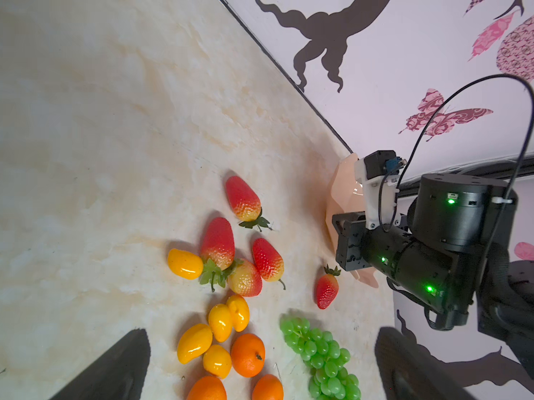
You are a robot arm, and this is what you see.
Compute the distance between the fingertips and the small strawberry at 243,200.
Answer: 0.217 m
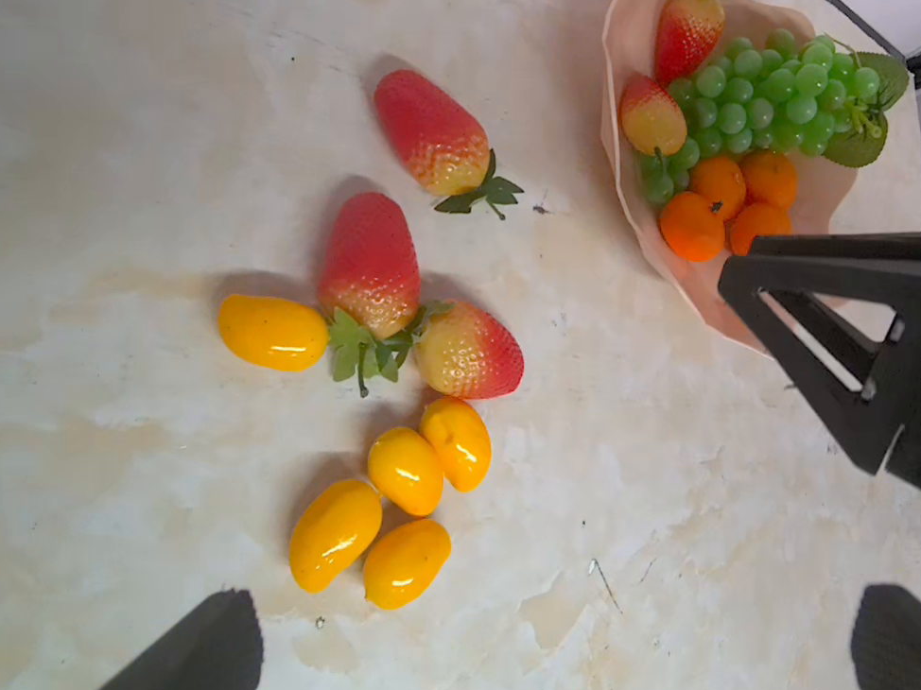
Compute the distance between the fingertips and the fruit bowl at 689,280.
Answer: 0.306 m
